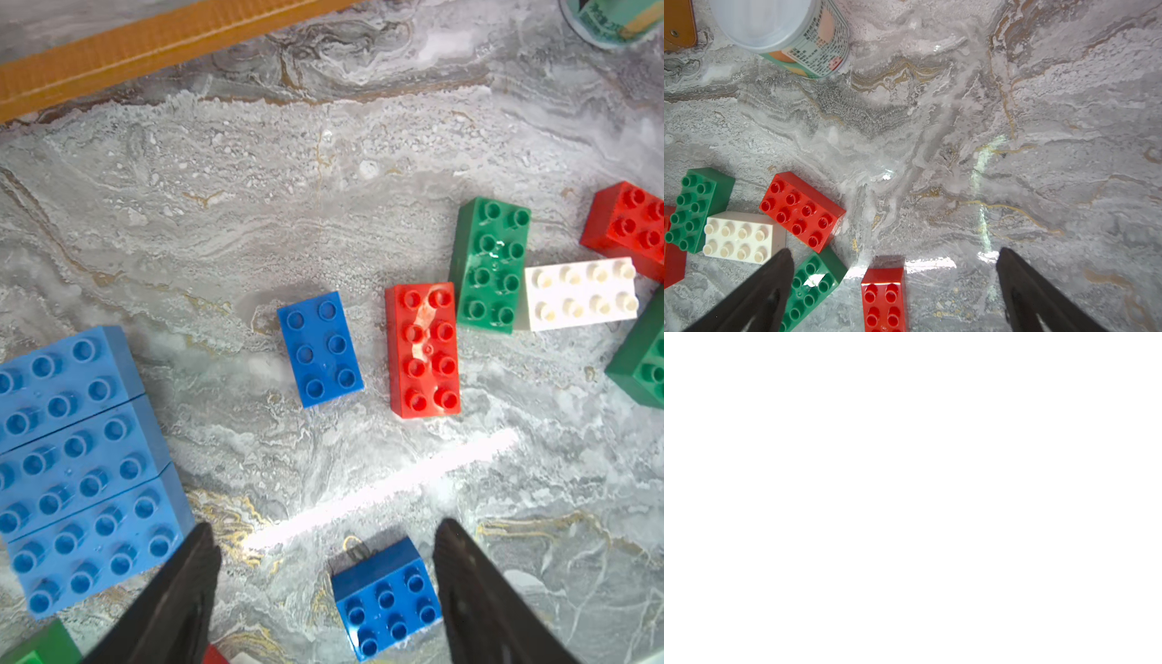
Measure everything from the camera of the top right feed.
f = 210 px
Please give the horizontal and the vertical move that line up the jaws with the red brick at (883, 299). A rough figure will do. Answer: 8 mm left, 85 mm down
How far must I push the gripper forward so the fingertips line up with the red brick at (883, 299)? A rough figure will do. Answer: 31 mm
